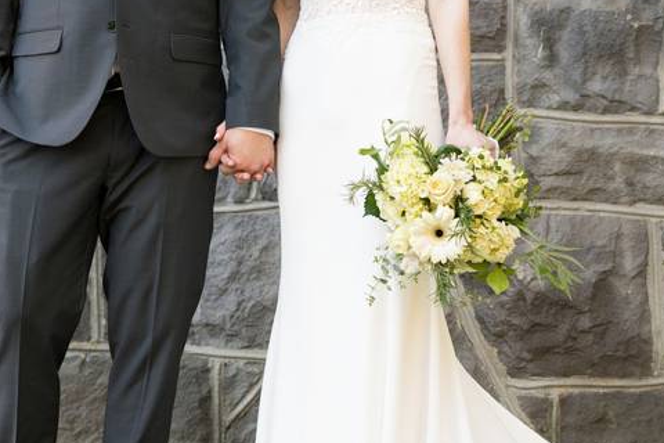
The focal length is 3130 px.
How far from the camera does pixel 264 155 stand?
7366 mm

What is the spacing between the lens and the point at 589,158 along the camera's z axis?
8990 mm

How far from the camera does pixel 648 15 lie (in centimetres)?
899

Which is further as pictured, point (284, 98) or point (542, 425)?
point (542, 425)

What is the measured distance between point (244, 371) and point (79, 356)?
53 cm

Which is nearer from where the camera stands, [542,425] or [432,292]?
[432,292]

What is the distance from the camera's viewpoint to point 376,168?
7160 millimetres

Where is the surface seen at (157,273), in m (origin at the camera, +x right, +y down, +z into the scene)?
(-0.41, 0.12, 7.29)

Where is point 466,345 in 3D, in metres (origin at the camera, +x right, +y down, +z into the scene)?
(0.39, 0.36, 9.03)

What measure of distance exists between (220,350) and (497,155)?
2049 mm

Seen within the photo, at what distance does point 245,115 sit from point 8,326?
2.42 feet

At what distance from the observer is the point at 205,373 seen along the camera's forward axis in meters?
9.30

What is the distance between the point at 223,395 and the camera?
9319mm

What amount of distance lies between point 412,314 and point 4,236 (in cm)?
98

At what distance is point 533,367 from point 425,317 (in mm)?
1637

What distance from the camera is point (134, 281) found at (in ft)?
24.0

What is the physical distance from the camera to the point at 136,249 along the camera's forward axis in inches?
288

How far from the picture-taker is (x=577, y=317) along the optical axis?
899cm

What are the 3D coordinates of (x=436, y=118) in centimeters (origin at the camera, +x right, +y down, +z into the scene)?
(25, -25, 757)

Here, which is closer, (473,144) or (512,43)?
(473,144)

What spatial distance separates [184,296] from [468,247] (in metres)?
0.86
